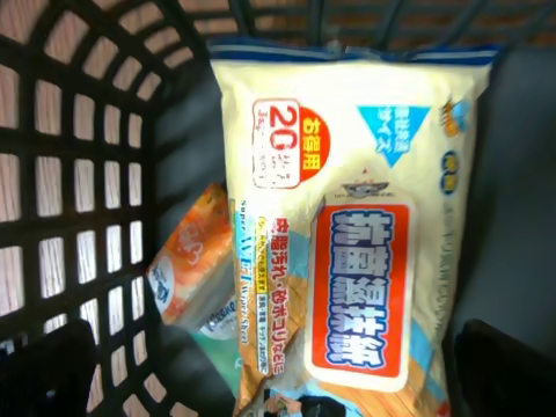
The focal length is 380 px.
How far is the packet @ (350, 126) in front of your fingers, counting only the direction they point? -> approx. 9.1 centimetres
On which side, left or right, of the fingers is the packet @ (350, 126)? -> right
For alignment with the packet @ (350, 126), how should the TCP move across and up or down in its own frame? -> right 3.5 centimetres and up 3.3 centimetres
